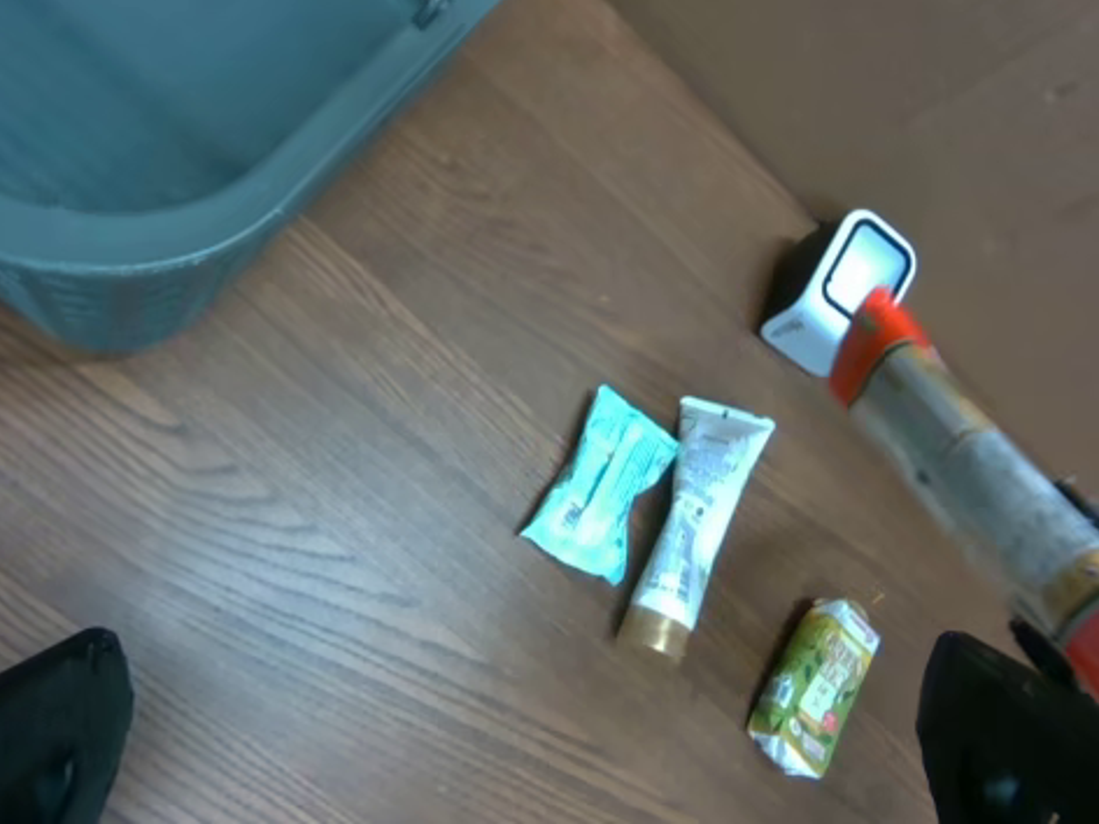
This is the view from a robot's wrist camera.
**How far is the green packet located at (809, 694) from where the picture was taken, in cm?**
56.9 centimeters

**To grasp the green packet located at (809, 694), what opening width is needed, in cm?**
6.6 centimeters

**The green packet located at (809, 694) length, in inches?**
5.5 inches

